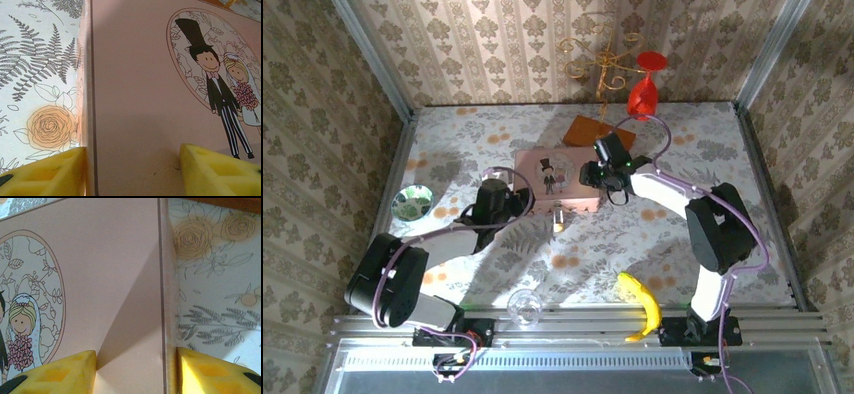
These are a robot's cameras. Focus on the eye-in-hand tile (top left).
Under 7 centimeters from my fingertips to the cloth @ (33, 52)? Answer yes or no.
no
